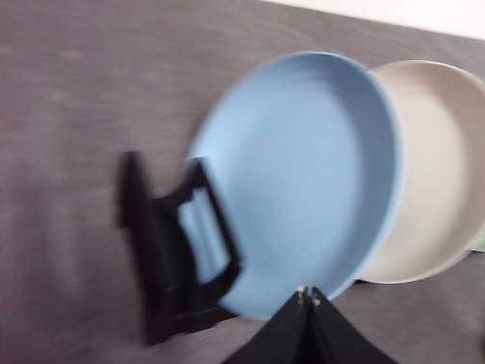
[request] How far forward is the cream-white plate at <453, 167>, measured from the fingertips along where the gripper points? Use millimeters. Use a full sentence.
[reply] Only counting the approach direction, the cream-white plate at <453, 167> is forward of the fingertip plane by 249 mm.
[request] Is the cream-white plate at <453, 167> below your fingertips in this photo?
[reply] No.
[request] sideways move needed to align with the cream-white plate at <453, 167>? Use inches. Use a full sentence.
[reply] The lateral shift required before the jaws line up with the cream-white plate at <453, 167> is 4.9 in right.
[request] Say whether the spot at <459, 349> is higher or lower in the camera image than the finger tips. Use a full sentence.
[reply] The spot at <459, 349> is lower in the camera image.
